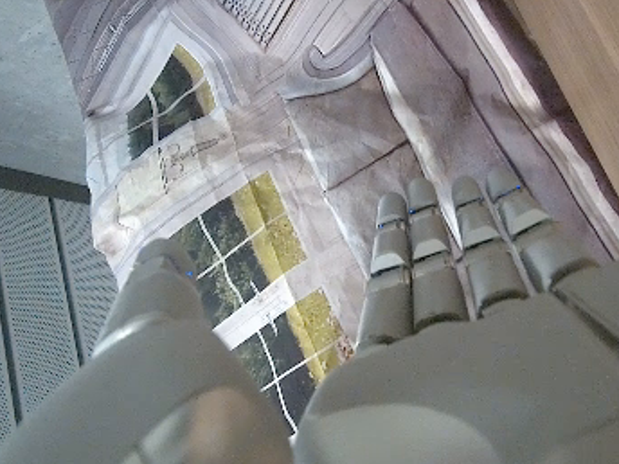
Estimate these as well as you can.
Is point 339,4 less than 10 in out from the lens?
no
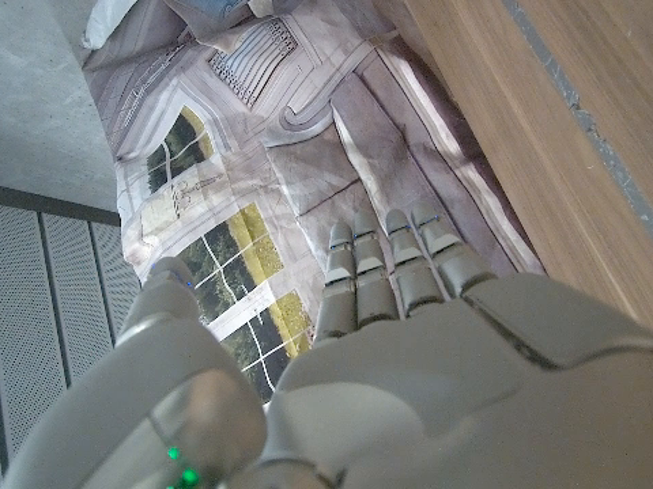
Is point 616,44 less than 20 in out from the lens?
yes
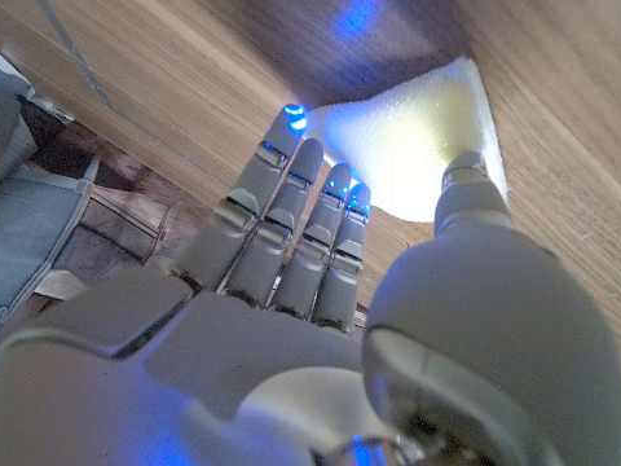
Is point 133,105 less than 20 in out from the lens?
yes
